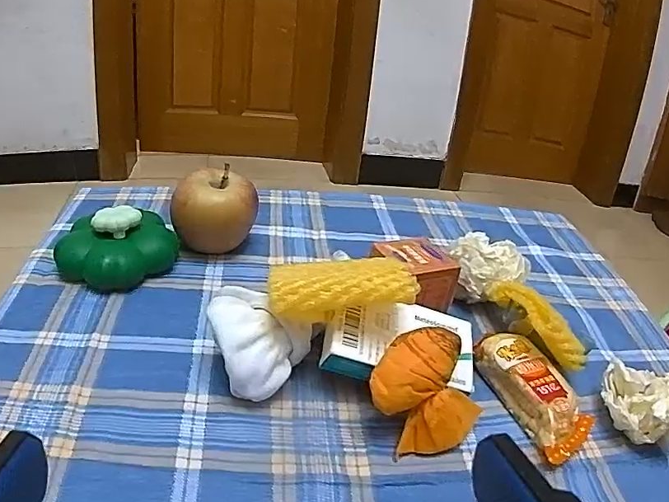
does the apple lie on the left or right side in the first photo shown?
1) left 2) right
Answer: 1
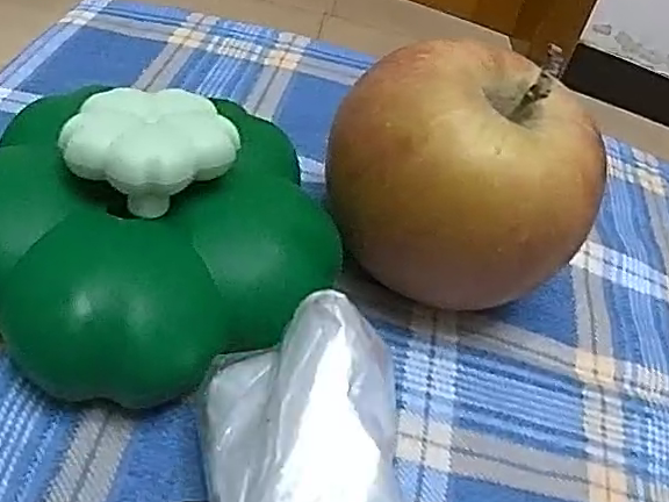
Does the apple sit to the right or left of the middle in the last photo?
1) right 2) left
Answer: 1
